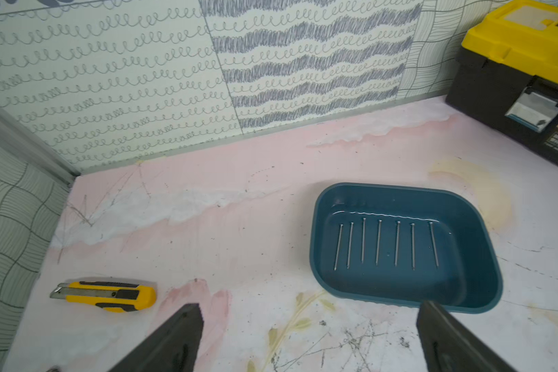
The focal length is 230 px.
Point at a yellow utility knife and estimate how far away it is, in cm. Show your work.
Location: (106, 294)
Endpoints: (52, 291), (155, 300)
Size in pixels = sqrt((155 - 52)^2 + (300 - 291)^2) = 103 px
Physical size ≈ 16.0 cm
Distance from the camera = focal length * physical size / size in pixels = 230 * 16.0 / 103 = 35.7 cm
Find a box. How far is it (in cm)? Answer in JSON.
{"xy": [478, 263], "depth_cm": 34.5}
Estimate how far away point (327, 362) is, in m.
0.301
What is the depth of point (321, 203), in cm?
36.7
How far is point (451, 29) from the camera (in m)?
0.502
